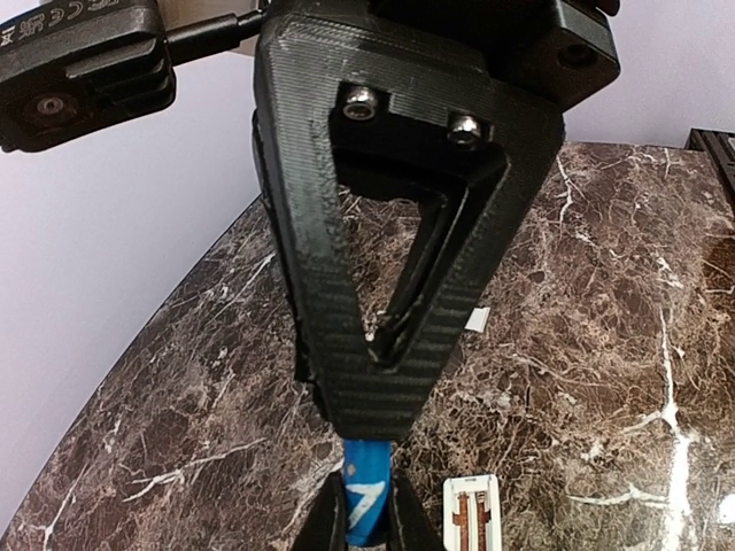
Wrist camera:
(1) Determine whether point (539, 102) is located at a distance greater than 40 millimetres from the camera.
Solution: yes
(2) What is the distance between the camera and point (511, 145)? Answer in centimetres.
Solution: 7 centimetres
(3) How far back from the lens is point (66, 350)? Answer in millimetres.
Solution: 410 millimetres
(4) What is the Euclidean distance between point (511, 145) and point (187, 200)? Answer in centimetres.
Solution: 59 centimetres
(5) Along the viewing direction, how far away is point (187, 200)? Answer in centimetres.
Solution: 57 centimetres
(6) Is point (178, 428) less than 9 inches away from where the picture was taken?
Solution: no
